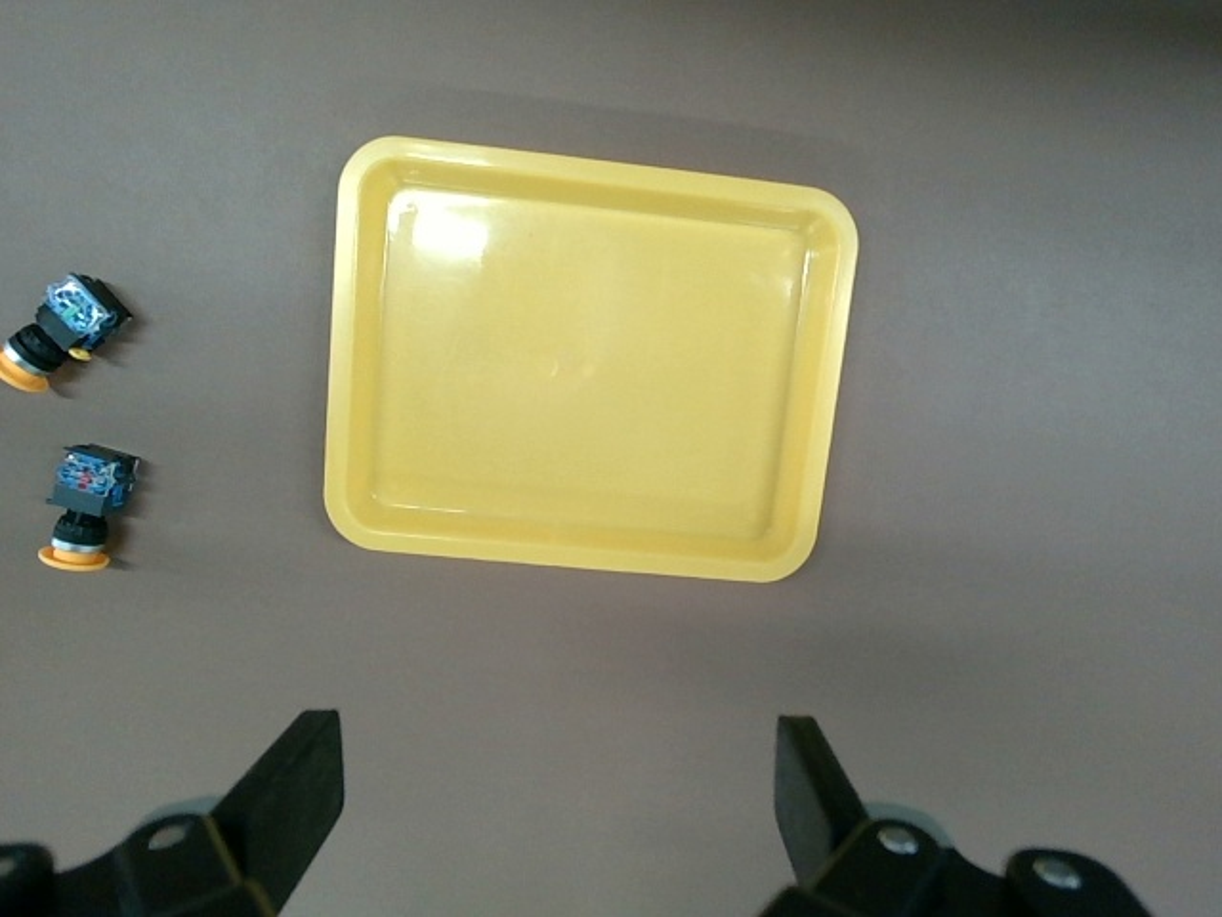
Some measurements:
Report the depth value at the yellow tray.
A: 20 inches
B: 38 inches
A
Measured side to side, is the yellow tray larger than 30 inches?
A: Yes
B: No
B
